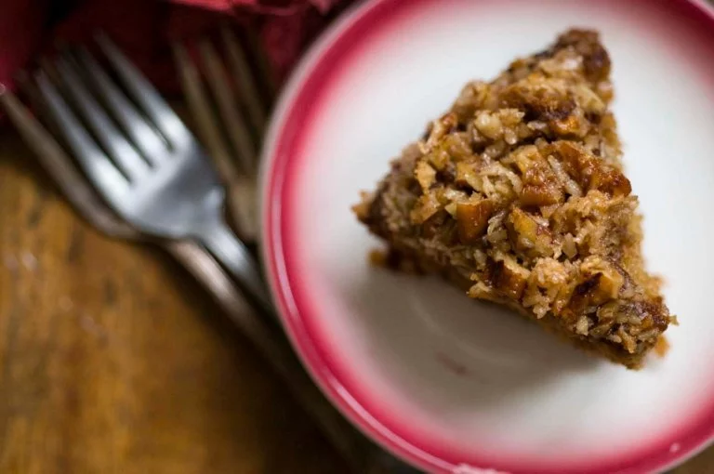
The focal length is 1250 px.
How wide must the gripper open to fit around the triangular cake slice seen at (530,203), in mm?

~88mm.

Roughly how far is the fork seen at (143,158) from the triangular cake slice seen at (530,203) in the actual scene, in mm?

~149mm.

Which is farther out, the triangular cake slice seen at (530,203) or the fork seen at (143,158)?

The fork.

